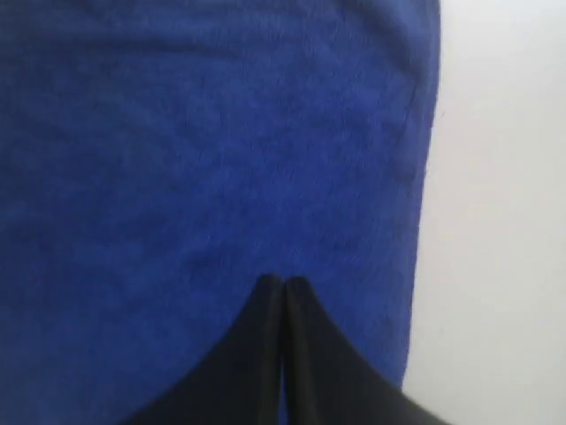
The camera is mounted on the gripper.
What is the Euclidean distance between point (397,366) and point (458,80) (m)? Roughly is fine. Around 0.16 m, point to point.
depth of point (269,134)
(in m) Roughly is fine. Close to 0.23 m.
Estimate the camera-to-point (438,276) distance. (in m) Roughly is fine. It's about 0.25 m away.
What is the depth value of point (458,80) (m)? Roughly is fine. I'd say 0.25 m.
